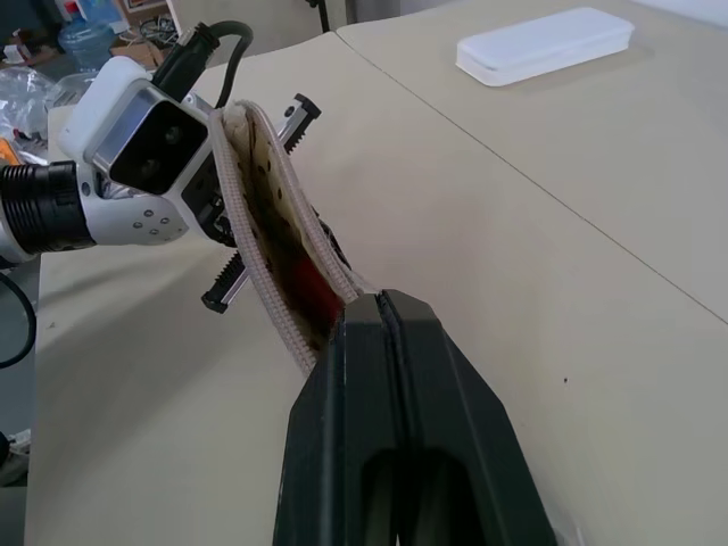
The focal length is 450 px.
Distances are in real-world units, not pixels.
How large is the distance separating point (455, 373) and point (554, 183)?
0.347 meters

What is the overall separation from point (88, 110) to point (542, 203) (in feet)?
1.011

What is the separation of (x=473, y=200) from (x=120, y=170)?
0.262 meters

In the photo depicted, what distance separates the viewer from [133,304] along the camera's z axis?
1.070 feet

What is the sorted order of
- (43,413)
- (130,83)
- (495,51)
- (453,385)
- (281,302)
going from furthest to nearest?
(495,51), (43,413), (130,83), (281,302), (453,385)

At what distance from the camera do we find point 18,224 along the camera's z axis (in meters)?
0.280

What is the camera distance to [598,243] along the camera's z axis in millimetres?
314

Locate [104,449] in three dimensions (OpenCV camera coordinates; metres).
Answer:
(-0.141, 0.099, 0.249)

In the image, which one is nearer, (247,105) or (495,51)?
(247,105)

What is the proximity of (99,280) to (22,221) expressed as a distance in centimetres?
8.1

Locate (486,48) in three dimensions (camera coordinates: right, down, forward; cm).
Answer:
(15.3, -26.4, 52.4)

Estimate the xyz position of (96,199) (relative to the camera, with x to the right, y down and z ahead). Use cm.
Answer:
(-16.4, -4.6, 28.2)

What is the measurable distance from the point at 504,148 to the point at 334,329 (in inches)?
15.16

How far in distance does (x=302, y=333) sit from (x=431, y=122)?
40.3 cm

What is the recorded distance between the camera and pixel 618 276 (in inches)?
11.46

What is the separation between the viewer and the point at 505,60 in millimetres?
498

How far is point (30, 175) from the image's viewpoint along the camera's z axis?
0.918 ft

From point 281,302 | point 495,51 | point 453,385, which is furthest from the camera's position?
point 495,51

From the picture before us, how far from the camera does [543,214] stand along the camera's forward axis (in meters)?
0.343

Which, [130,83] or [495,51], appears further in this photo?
[495,51]

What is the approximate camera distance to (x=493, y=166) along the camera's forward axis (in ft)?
1.297

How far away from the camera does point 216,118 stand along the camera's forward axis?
154 mm

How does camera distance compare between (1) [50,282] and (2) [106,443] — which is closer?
(2) [106,443]
